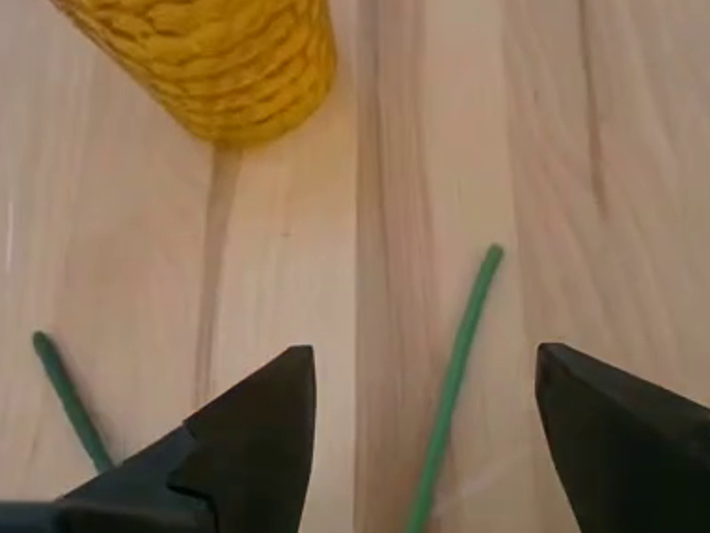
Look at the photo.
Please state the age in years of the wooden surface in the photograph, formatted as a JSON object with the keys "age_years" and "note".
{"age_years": null, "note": "The age of the wooden surface cannot be determined from the photograph."}
Estimate how far from the lens point (673,228) is. Answer in cm.
~16.9 cm
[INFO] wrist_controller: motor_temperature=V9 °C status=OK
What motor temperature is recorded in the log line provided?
The recorded motor temperature is V9 °C.
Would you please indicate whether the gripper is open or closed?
The gripper is open.
Ranking point (655,138) and the yellow vase located at (185,25) by distance from the camera, which comes out farther?
Point (655,138)
depth from camera for point (518,170)
Answer in cm.
~18.0 cm
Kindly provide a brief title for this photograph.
Green Sticks and a Yellow Textured Object
